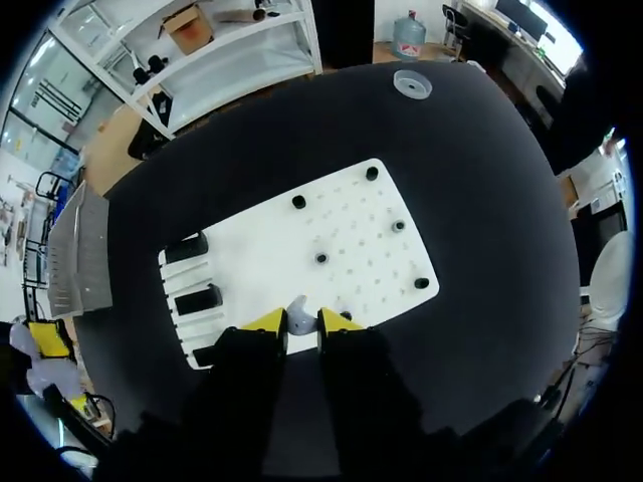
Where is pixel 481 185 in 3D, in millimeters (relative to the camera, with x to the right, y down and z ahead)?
(215, -62, 195)

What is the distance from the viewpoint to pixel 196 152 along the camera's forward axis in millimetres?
261

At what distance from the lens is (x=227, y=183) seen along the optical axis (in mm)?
240

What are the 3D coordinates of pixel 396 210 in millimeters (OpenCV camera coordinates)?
(87, -24, 201)

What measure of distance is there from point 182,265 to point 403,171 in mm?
278

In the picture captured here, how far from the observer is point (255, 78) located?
3.570 ft

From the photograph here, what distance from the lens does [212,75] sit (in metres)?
1.181

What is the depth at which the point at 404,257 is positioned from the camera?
191 mm

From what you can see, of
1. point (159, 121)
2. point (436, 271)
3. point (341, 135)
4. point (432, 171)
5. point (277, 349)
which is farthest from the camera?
point (159, 121)

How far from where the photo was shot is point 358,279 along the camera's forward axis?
19.3 centimetres

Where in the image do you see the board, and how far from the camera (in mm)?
[261, 250], 211 mm

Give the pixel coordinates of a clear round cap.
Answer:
[413,86]

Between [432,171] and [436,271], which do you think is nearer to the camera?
[436,271]

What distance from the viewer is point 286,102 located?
0.840 feet

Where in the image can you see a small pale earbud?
(295,316)

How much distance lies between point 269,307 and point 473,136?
345 millimetres

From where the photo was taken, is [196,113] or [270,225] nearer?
[270,225]

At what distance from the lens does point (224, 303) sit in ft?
0.672

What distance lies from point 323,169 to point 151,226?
254 mm

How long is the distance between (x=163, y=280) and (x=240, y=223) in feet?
0.454
